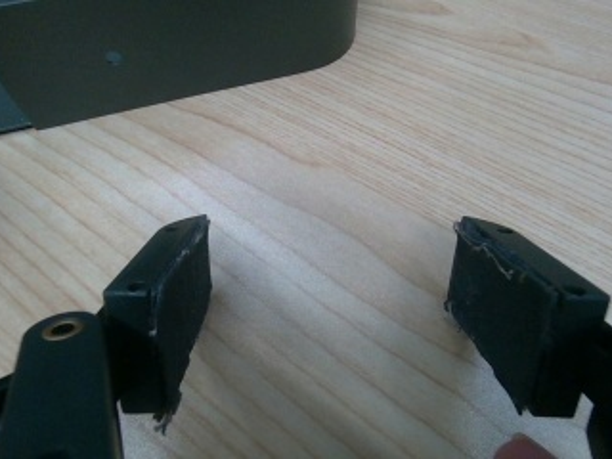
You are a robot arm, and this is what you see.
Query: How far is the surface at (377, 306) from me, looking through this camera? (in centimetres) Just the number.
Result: 10.5
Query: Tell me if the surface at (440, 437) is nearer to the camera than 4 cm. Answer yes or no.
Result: no
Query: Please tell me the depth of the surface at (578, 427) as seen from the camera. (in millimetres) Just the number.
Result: 87
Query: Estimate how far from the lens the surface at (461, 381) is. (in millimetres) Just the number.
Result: 97
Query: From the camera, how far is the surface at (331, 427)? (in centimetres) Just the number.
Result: 9.1
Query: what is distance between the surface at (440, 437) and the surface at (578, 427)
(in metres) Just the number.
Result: 0.028
